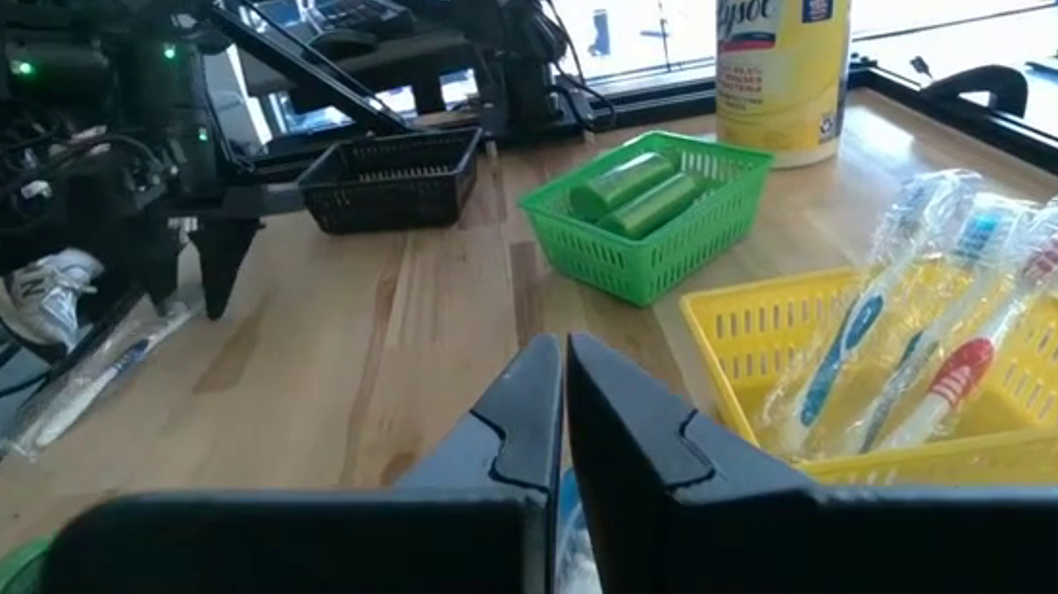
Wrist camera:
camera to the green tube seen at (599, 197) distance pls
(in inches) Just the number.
17
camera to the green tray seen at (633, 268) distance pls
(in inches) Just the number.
15
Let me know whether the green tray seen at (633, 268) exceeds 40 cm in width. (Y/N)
N.
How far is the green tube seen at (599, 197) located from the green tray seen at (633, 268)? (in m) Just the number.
0.07
